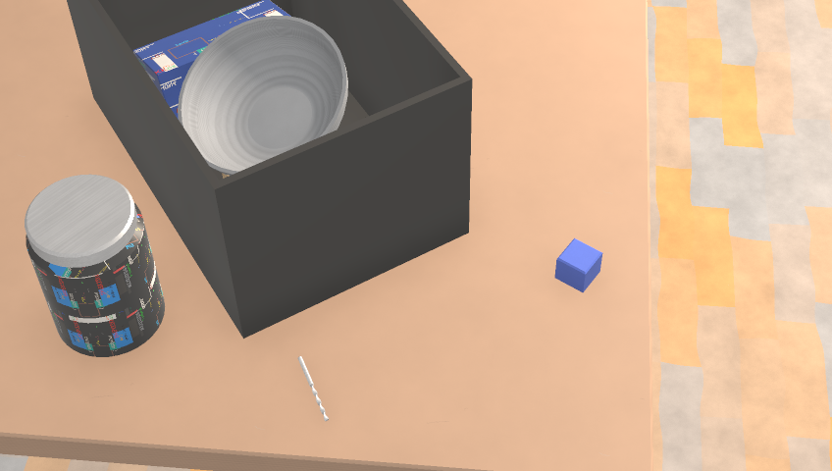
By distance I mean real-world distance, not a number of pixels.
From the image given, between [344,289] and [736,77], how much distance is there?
1483 millimetres

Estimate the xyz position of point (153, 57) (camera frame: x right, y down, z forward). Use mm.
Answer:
(-213, -144, 1114)

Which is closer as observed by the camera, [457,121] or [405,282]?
[457,121]

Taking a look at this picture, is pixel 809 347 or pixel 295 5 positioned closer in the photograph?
pixel 295 5

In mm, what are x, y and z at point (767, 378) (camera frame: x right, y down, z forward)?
(507, 206, 1983)

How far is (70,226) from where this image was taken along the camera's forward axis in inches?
37.36

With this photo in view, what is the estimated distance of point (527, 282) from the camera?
1066 mm

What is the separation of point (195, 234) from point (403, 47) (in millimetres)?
211

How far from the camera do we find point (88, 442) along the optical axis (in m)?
0.983

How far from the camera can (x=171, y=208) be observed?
1.083 m

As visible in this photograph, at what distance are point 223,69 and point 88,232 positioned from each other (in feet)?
0.684

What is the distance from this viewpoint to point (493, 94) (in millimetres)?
1197

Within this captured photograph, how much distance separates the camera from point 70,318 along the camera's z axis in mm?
987

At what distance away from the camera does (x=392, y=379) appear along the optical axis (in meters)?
1.011

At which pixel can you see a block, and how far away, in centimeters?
(578,265), 104.3 centimeters

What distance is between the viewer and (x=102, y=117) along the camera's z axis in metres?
1.187

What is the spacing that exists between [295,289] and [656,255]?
1.194 meters

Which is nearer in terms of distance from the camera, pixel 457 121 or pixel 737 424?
pixel 457 121
